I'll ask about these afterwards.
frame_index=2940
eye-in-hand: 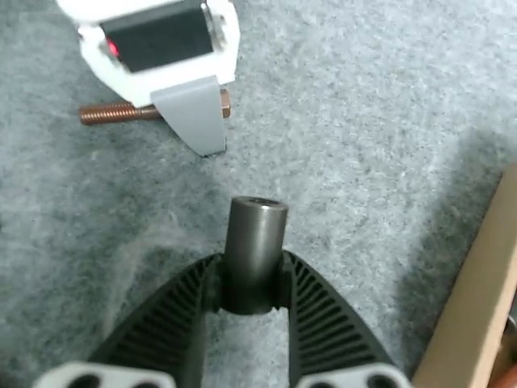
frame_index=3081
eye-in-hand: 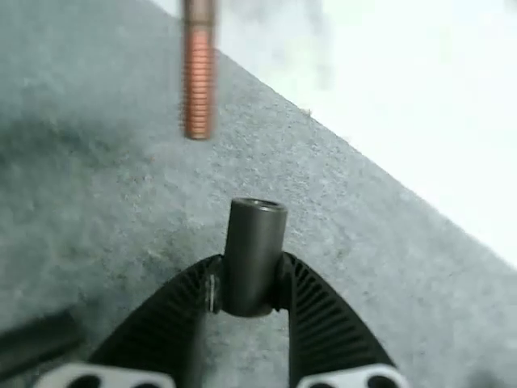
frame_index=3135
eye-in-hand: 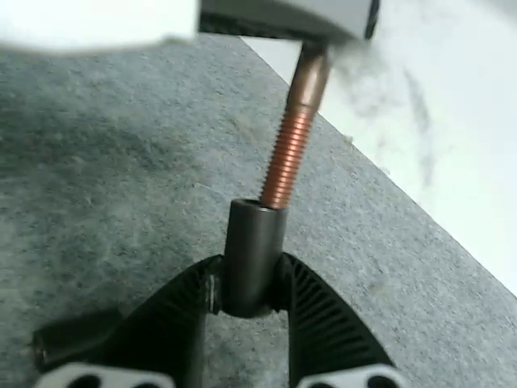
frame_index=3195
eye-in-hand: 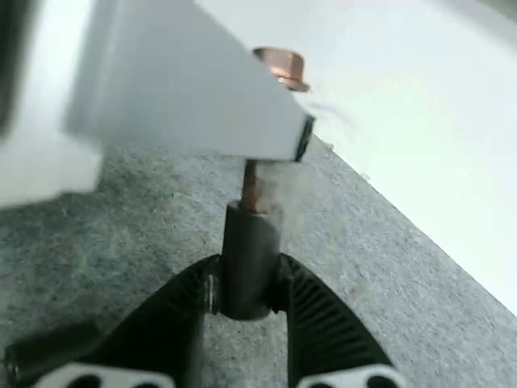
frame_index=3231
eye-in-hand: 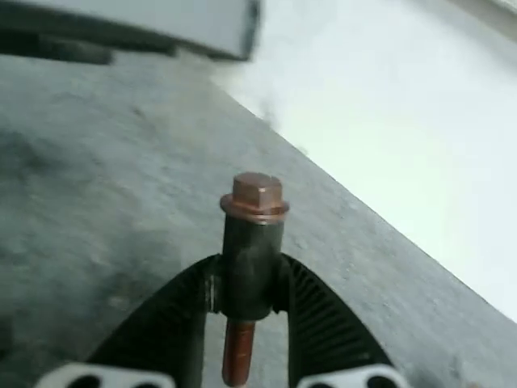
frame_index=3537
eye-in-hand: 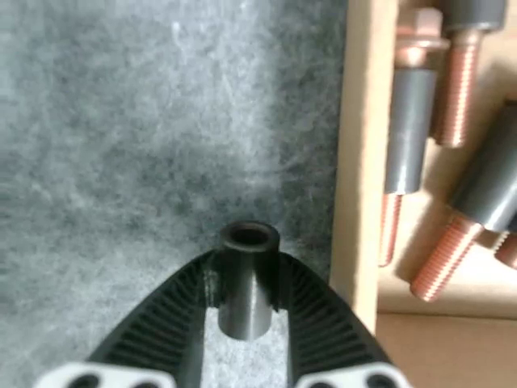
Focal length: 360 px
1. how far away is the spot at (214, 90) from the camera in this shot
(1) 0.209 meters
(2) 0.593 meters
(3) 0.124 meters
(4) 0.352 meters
3
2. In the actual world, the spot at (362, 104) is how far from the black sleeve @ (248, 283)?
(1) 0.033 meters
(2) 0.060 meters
2
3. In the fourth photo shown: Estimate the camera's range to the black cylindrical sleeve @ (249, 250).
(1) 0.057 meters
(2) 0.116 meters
2
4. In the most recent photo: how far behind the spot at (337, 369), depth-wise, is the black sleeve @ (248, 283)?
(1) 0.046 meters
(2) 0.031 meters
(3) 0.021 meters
2
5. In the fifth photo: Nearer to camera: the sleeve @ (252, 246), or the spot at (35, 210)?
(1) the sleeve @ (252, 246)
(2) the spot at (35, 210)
1
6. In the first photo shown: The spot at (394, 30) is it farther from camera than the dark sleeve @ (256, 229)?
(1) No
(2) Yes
2
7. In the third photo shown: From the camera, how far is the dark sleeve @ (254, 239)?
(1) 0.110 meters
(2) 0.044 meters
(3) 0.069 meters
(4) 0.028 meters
1
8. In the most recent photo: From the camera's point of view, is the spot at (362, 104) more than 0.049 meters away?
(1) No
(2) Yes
2
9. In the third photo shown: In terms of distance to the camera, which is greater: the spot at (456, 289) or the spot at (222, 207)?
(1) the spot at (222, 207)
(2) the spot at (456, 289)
2
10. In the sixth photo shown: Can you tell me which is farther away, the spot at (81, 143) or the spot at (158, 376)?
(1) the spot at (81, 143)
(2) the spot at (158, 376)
1
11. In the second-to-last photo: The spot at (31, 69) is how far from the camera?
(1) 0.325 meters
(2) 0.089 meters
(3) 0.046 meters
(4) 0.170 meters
1
